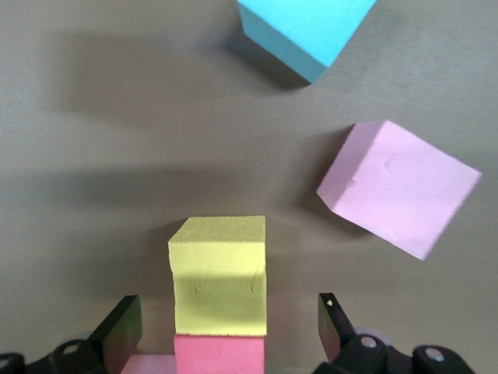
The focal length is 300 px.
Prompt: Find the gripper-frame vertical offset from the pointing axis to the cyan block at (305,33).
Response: up by 14.1 centimetres

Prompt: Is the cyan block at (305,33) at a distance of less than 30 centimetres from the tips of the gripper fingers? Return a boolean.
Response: true

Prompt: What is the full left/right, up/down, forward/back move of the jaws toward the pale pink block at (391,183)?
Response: right by 9.1 centimetres, up by 6.1 centimetres and forward by 1.3 centimetres

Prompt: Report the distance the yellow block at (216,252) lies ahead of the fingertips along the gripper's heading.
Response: 1.7 centimetres

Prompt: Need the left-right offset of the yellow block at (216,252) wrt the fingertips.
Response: left by 0.9 centimetres

